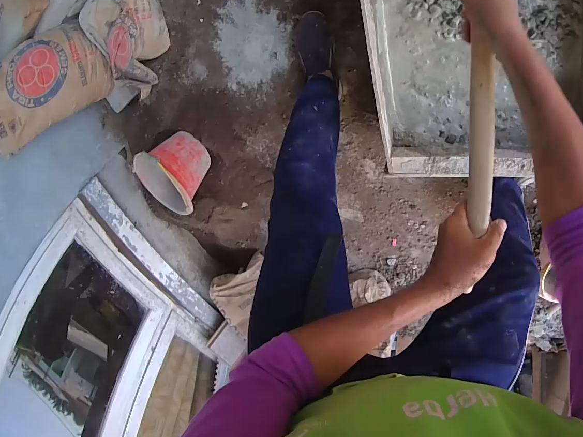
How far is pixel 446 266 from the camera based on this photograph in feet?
1.132

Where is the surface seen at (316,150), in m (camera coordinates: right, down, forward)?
(0.048, -0.139, 0.642)

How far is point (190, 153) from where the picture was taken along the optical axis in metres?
1.045

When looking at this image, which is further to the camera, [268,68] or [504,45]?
[268,68]

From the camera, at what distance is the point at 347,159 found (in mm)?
1010

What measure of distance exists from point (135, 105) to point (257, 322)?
3.619 feet

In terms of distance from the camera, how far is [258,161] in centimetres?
114.1

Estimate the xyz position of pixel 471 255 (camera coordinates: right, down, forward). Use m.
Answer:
(0.208, 0.044, 0.325)

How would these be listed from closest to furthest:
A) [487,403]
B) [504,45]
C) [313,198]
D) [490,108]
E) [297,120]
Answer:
[487,403] → [504,45] → [490,108] → [313,198] → [297,120]

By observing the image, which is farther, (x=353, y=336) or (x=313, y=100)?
(x=313, y=100)

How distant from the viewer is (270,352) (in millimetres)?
340

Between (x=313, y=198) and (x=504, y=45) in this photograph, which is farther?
(x=313, y=198)

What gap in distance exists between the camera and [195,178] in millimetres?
1089

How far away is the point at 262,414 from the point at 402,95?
682mm

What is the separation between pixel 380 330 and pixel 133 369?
1.219 m

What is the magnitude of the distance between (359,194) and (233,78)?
0.595m

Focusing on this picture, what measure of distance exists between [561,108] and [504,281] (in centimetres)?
39.3

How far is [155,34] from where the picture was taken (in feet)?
2.815

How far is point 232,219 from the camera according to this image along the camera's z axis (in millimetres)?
1301

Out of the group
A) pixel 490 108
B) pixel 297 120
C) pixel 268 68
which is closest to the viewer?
pixel 490 108

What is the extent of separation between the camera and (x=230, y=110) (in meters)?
1.039

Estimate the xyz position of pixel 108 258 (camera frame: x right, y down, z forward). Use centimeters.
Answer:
(-77.8, 15.1, 115.6)

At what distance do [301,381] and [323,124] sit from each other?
21.56 inches
